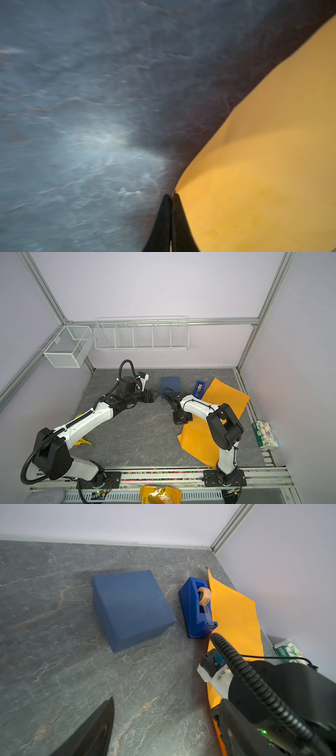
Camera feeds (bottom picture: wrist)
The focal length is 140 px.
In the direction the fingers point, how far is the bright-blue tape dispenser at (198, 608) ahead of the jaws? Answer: 29.4 centimeters along the approach axis.
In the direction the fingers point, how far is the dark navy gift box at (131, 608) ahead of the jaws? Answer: 19.5 centimeters along the approach axis.
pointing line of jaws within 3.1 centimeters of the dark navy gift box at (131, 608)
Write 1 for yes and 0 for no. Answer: 0
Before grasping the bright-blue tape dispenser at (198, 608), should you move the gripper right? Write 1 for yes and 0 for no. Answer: 1
